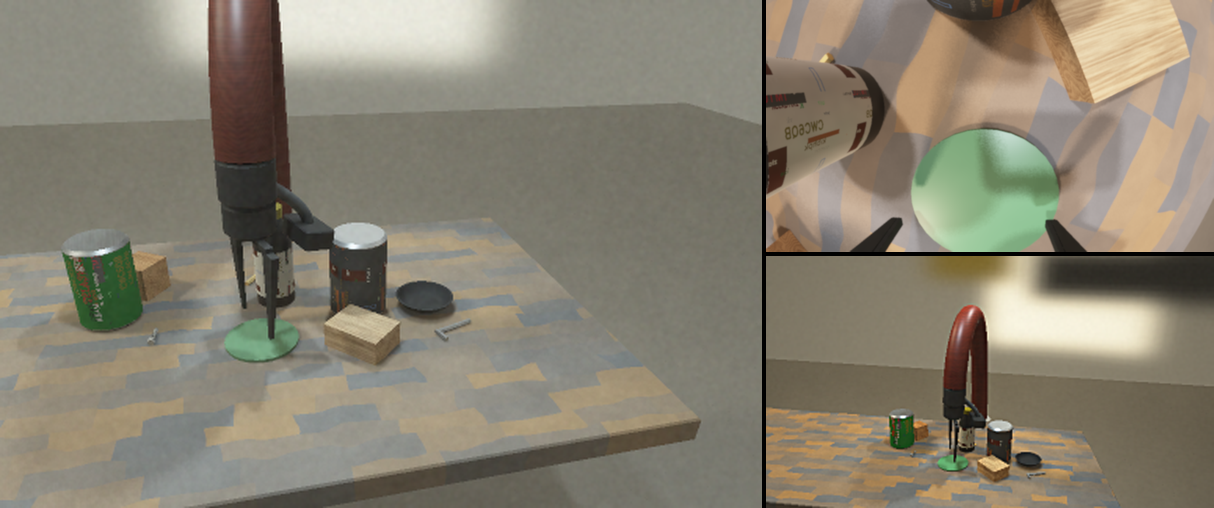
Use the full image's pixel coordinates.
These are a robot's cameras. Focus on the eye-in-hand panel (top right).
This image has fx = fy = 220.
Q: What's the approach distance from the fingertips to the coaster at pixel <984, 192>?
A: About 1.9 cm.
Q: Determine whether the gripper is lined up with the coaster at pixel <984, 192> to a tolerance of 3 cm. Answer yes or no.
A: Yes.
